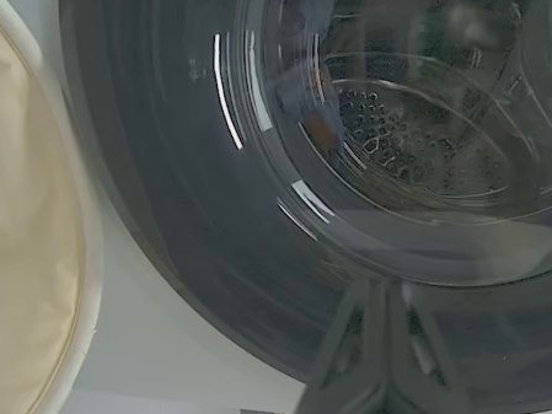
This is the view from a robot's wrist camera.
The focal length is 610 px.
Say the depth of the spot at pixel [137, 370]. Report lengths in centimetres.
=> approximately 57.6 centimetres
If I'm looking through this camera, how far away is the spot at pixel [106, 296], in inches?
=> approximately 21.5 inches
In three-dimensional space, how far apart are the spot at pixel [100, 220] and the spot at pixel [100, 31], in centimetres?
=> approximately 16.6 centimetres
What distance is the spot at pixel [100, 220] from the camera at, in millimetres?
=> approximately 509 millimetres
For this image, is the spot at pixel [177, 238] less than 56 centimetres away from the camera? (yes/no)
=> yes
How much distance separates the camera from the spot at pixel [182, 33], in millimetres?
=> approximately 400 millimetres
